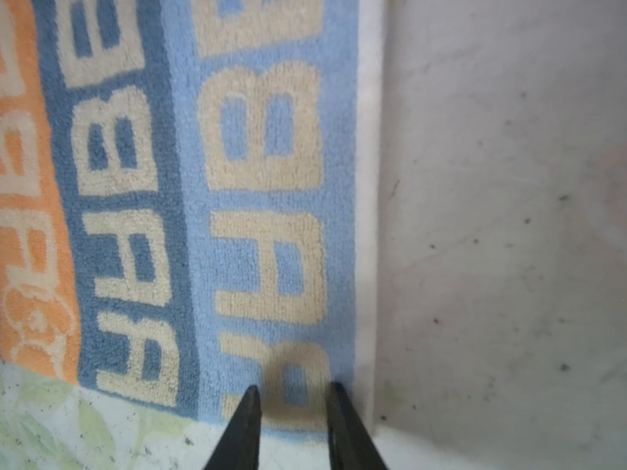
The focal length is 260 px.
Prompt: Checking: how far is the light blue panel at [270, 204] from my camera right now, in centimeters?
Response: 8.5 cm

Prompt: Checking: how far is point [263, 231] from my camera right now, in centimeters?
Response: 8.7 cm

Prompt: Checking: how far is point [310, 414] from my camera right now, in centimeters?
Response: 9.5 cm

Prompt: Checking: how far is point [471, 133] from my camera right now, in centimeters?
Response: 7.6 cm

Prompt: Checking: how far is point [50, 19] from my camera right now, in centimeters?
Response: 9.3 cm

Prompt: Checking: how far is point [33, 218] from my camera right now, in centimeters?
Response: 10.9 cm

